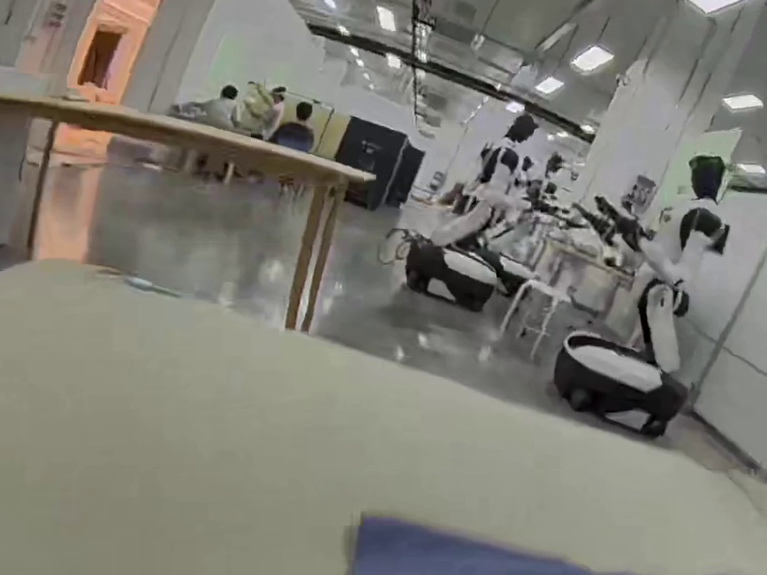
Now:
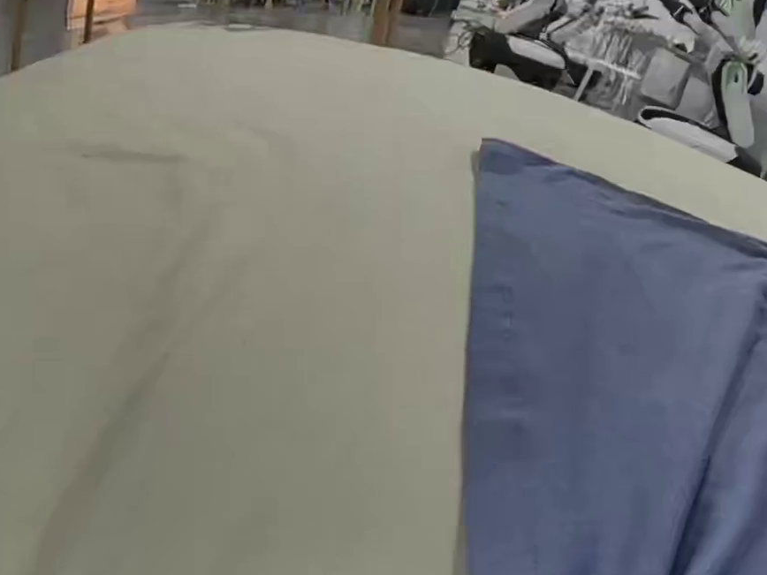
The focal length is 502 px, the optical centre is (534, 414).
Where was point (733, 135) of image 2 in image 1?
[658, 359]
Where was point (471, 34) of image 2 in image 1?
[409, 245]
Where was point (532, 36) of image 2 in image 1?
[468, 246]
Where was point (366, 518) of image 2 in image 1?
out of view
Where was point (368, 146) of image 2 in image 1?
out of view
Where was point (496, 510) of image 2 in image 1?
out of view
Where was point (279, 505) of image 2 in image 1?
out of view
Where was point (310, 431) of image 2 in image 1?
out of view
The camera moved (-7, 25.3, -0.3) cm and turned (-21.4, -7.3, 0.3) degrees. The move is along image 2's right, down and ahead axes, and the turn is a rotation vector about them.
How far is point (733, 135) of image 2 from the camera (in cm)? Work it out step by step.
In image 1: (658, 359)
Lens distortion: too large to triangulate
Estimated depth ≈ 229.2 cm
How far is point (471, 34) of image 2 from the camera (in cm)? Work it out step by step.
In image 1: (409, 245)
Lens distortion: too large to triangulate
Estimated depth ≈ 301.5 cm
